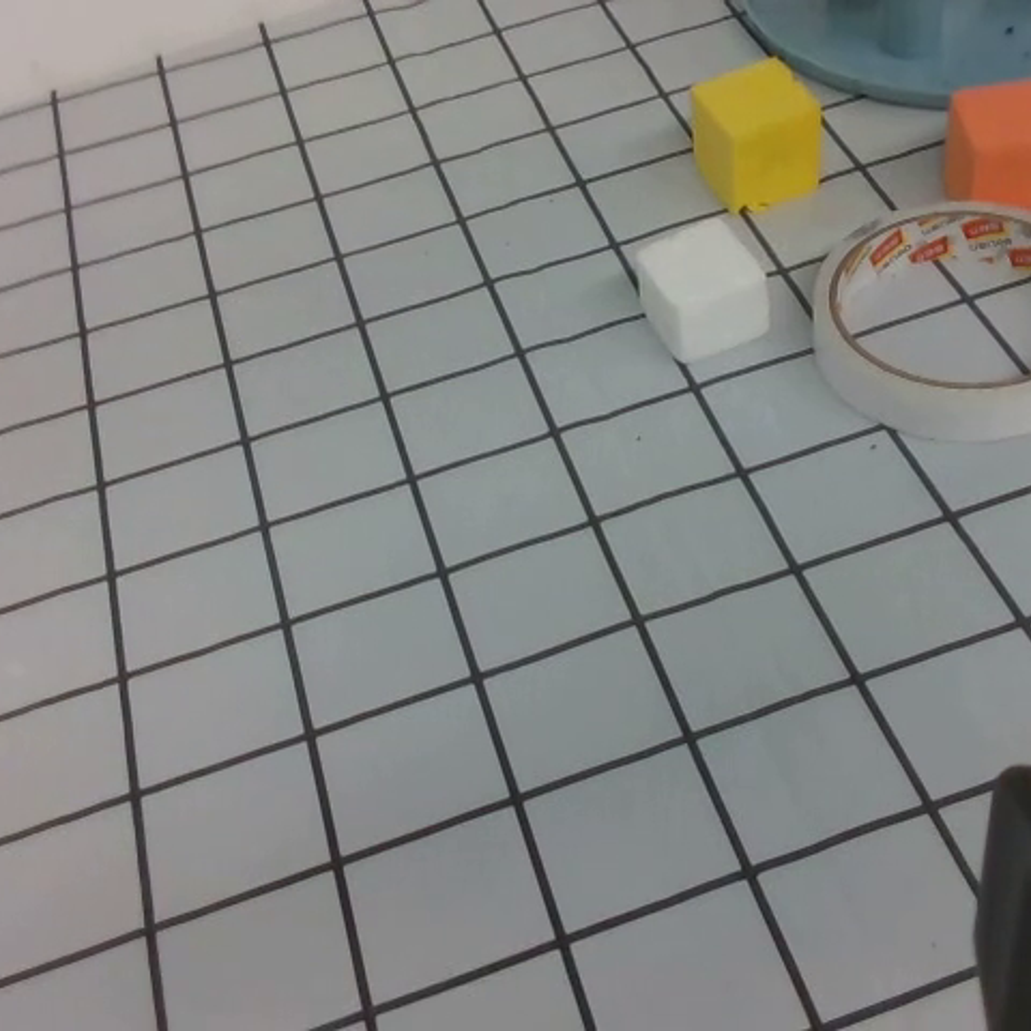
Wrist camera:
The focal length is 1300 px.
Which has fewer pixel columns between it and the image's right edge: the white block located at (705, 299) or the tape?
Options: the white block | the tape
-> the tape
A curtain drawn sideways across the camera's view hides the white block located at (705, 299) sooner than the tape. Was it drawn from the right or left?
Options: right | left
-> left
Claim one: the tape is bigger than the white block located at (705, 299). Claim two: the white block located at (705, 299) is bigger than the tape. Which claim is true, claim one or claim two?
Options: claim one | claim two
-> claim one
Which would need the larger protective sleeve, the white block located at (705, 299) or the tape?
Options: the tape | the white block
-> the tape
